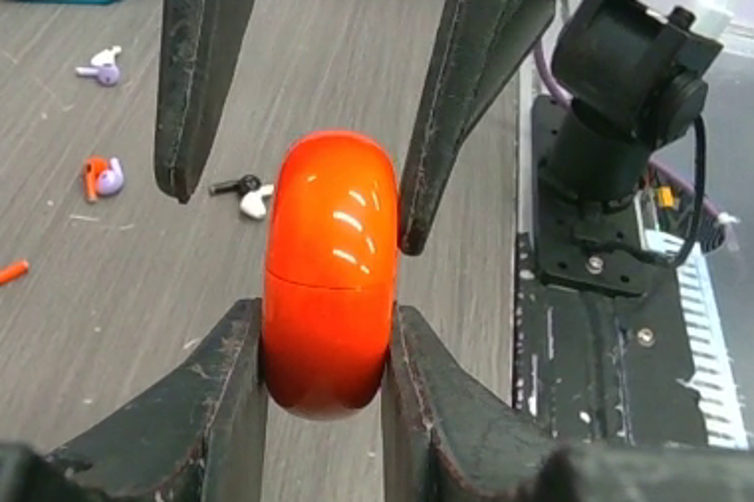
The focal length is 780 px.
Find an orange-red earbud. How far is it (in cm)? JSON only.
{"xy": [336, 207], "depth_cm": 11.4}
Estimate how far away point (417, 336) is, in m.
0.123
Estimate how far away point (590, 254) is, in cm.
49.8
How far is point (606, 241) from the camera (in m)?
0.503
